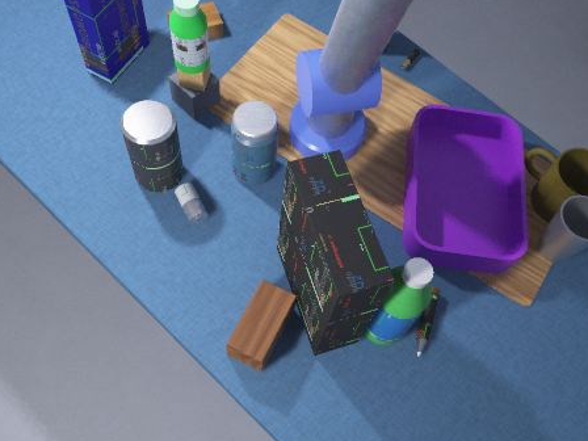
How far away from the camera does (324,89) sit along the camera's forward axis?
764 mm

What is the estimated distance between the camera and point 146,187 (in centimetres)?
83.4

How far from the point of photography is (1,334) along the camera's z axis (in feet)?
4.806

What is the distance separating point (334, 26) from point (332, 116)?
0.163 m

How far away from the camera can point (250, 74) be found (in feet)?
3.120

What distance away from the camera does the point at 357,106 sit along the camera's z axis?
798 mm

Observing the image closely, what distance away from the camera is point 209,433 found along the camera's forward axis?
1.395 metres

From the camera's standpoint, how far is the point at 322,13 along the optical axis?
1.024m

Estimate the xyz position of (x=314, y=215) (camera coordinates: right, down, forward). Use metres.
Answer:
(0.020, -0.004, 0.609)

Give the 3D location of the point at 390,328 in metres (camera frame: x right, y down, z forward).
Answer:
(0.113, 0.127, 0.714)

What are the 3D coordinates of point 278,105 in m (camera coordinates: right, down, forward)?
(-0.022, -0.171, 0.928)

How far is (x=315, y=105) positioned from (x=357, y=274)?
27.5 centimetres

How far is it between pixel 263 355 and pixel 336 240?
186 millimetres

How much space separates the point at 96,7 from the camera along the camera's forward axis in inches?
31.59

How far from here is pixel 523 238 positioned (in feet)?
2.641
